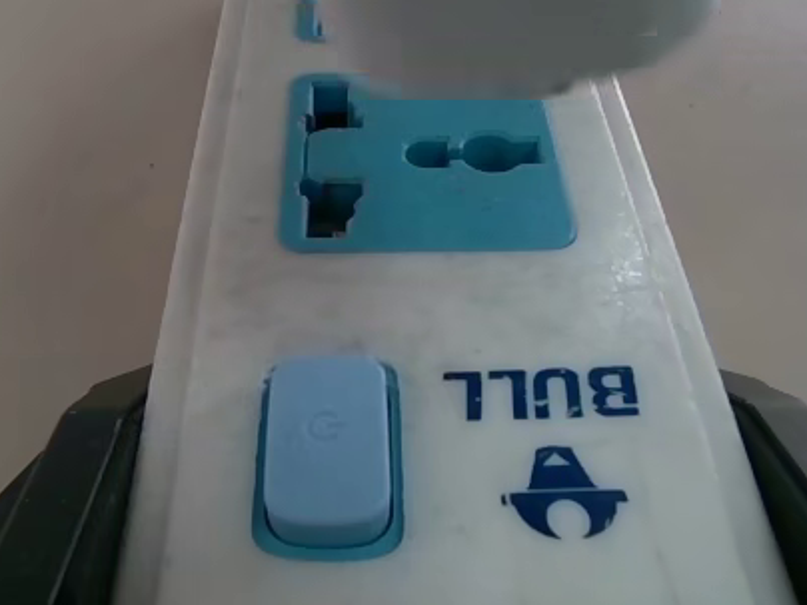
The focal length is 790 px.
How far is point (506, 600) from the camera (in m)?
0.06
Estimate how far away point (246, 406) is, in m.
0.07
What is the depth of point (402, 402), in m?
0.07
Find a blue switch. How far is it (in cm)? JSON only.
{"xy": [326, 504], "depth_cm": 6.6}
